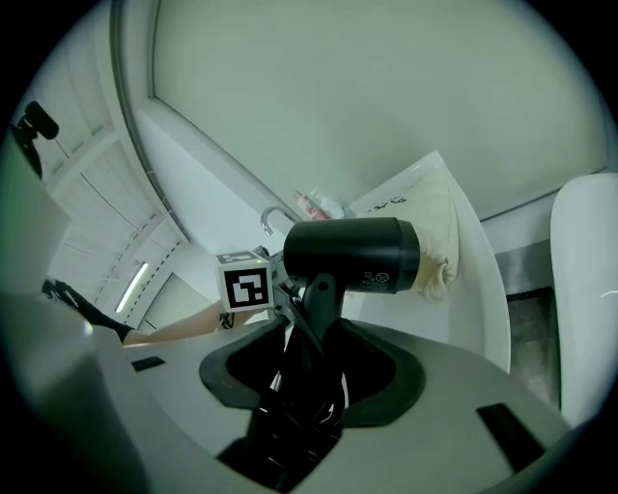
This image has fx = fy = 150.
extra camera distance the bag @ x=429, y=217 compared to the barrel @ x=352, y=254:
7.9 centimeters
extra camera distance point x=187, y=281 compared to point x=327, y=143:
269.9 centimeters
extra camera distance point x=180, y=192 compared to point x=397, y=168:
79.6 centimeters
